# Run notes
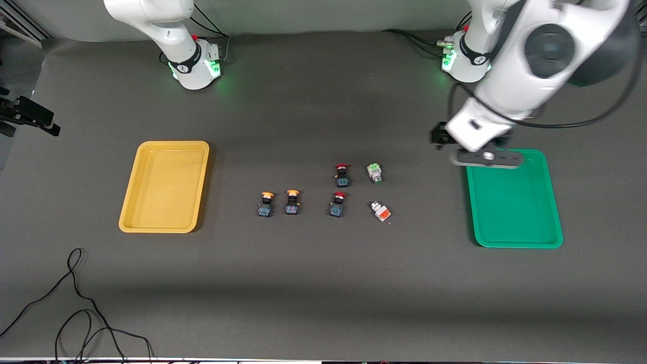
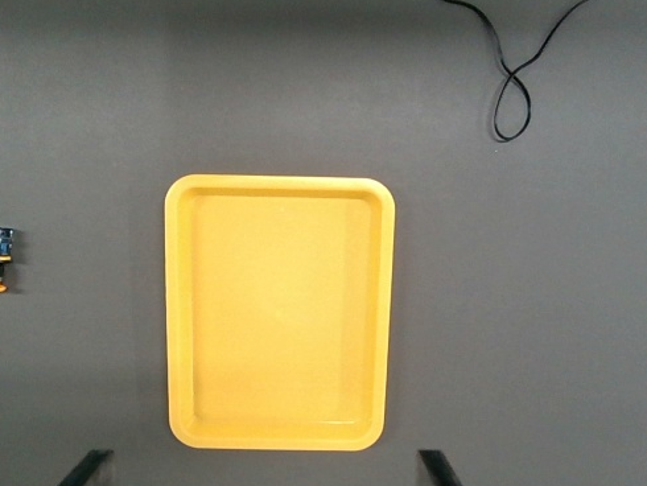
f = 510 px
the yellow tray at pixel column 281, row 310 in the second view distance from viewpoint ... 63.8 centimeters
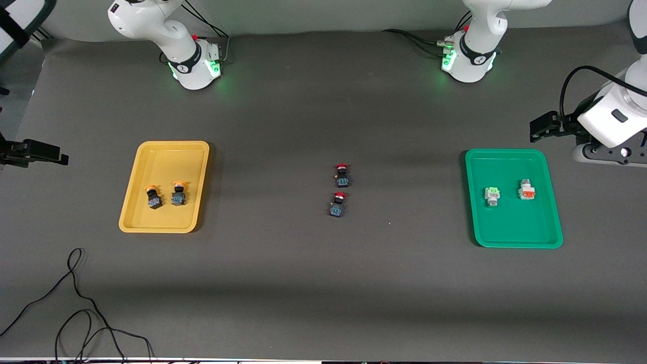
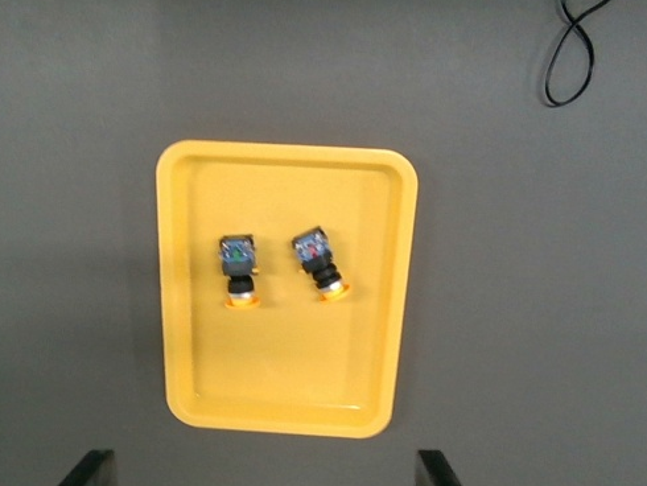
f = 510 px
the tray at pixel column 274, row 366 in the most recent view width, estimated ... 26.9 centimeters
